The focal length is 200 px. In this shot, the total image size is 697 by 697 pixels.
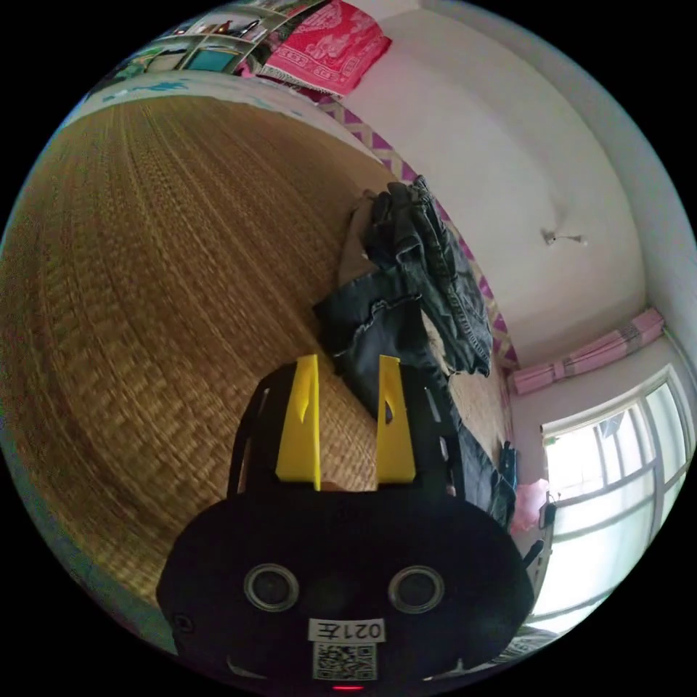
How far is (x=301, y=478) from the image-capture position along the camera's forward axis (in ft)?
0.198

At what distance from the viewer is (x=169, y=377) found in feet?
0.334

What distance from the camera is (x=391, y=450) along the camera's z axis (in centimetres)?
7.0

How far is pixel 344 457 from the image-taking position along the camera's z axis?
18.0cm

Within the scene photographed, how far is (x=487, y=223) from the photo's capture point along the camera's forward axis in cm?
124.5

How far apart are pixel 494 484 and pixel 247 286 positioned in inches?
32.06

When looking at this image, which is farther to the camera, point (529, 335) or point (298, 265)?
point (529, 335)

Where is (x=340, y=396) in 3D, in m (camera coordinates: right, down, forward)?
(-0.012, 0.041, 0.201)

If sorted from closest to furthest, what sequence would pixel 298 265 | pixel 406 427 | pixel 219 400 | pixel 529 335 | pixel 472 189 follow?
1. pixel 406 427
2. pixel 219 400
3. pixel 298 265
4. pixel 472 189
5. pixel 529 335

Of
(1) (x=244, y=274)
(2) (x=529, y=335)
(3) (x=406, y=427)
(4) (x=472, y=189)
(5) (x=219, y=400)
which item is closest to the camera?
(3) (x=406, y=427)

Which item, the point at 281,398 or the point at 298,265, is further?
the point at 298,265

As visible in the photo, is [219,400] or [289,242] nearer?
[219,400]

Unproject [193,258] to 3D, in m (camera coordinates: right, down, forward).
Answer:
(-0.134, -0.081, 0.132)

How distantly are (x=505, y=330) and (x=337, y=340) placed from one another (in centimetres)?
212.0

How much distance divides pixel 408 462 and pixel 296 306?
175mm

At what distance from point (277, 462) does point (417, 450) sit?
50 mm

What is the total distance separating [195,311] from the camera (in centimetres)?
12.6

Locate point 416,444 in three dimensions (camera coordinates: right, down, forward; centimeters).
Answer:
(2.4, 3.3, 7.1)

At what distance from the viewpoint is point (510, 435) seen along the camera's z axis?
1149mm

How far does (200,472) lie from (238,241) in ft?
0.662

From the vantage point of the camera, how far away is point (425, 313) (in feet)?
0.999

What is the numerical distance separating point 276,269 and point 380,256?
0.139 meters

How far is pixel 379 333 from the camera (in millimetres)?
235
